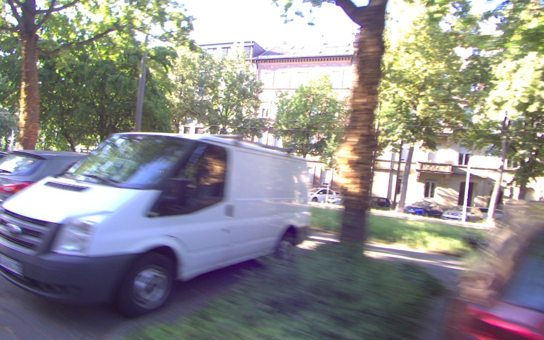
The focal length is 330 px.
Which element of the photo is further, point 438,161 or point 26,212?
point 438,161

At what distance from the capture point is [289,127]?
96.6 ft

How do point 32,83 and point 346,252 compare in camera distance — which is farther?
point 32,83

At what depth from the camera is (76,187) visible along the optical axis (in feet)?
11.0

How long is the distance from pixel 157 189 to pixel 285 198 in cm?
268

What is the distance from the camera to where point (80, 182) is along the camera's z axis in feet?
11.8

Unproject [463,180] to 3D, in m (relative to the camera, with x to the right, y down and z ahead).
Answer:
(20.22, 1.10, 35.76)

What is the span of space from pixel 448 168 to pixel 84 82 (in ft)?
111

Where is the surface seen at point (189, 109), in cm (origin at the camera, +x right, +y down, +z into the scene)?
(-739, -510, 2970)

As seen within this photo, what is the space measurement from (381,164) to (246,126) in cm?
2975

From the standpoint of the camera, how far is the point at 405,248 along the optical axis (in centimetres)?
864

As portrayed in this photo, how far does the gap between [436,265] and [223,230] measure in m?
5.06

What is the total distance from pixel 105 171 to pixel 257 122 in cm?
2979

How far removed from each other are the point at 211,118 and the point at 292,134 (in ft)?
25.7

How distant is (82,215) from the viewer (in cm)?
293

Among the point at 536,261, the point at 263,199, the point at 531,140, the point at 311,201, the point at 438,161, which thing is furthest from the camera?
the point at 438,161

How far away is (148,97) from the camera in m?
17.6

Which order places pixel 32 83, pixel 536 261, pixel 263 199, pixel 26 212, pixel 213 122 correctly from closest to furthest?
1. pixel 536 261
2. pixel 26 212
3. pixel 263 199
4. pixel 32 83
5. pixel 213 122

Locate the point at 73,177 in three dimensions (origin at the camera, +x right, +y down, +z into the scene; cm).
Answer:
(-225, 9, 372)

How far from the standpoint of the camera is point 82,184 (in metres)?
3.35

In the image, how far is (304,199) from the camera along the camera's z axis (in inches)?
248

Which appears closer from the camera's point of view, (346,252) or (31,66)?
(346,252)

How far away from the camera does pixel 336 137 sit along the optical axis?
30096 millimetres
